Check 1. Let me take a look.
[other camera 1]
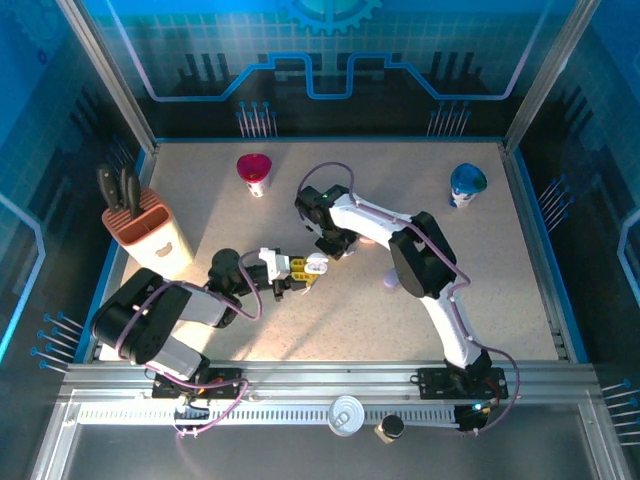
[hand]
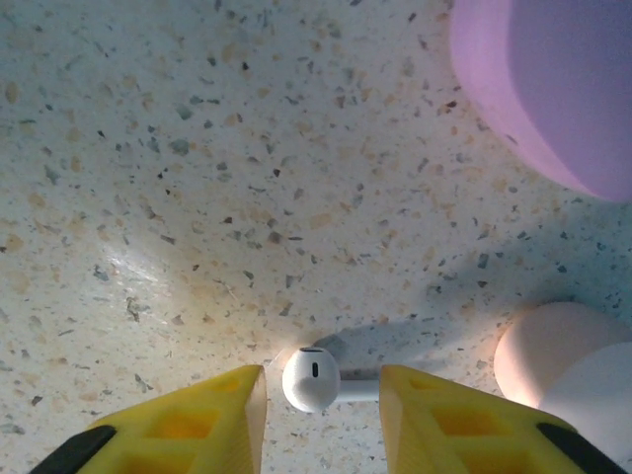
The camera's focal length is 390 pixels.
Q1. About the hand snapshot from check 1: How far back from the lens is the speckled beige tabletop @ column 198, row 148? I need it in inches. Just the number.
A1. 3.2

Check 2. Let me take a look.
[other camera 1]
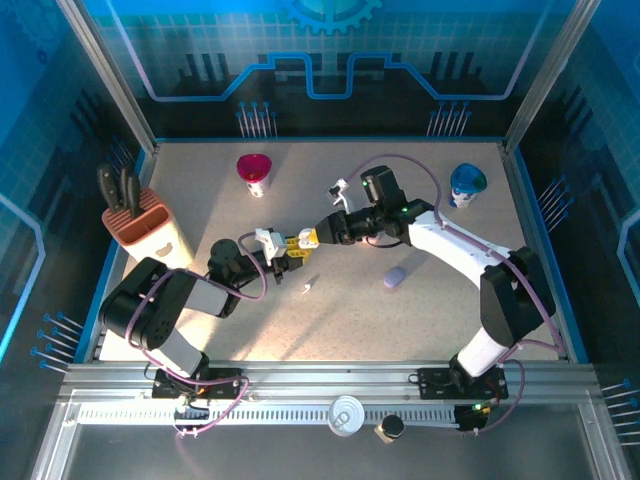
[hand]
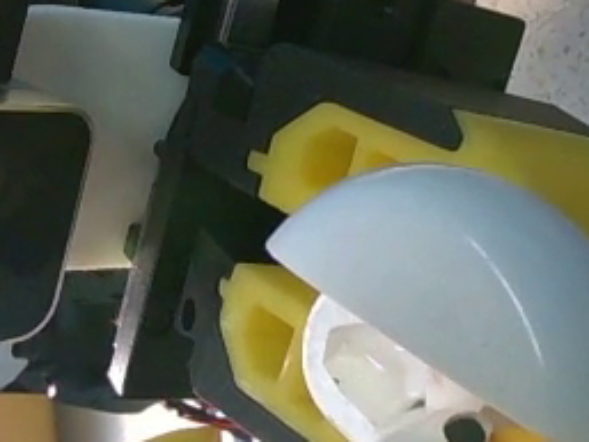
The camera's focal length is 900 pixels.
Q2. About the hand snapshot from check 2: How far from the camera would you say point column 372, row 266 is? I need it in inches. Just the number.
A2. 3.6

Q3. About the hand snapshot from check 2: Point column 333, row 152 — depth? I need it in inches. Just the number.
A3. 5.5

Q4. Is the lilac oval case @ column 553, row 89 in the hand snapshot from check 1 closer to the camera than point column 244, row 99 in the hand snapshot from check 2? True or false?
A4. True

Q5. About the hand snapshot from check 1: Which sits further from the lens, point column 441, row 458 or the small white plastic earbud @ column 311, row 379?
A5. small white plastic earbud @ column 311, row 379

